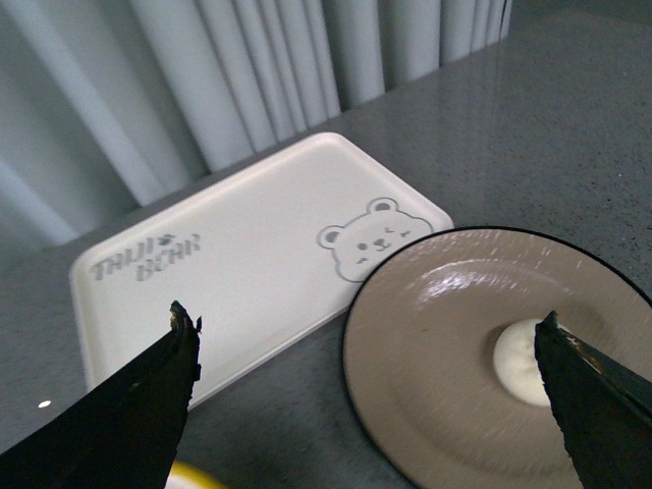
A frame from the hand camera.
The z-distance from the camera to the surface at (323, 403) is 317 millimeters.
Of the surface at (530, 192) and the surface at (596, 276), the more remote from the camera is the surface at (530, 192).
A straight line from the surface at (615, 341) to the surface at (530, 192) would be 200 millimeters long.
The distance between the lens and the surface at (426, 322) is 327 millimeters.
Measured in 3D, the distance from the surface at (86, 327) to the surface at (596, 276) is 464 millimeters.
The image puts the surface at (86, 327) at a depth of 410 millimeters.
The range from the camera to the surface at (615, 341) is 279 millimeters.
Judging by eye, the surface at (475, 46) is 674 millimeters from the camera.
